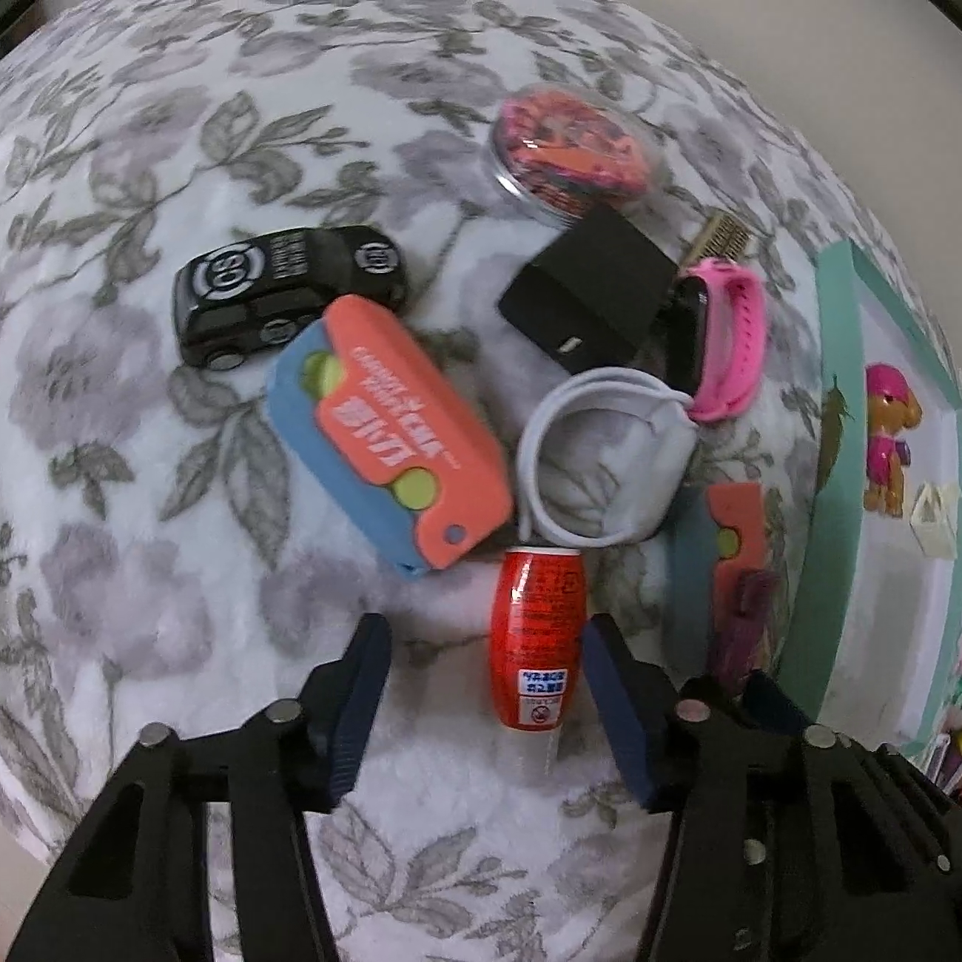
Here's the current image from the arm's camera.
To check whether a tray fits between them, you run a ruler from the small red bottle located at (539, 638) toward the black toy car located at (286, 293). Which way in the picture does it point, left or right? left
Tracing a straight line with your finger from the black toy car located at (286, 293) toward the small red bottle located at (539, 638), do you move right or left? right
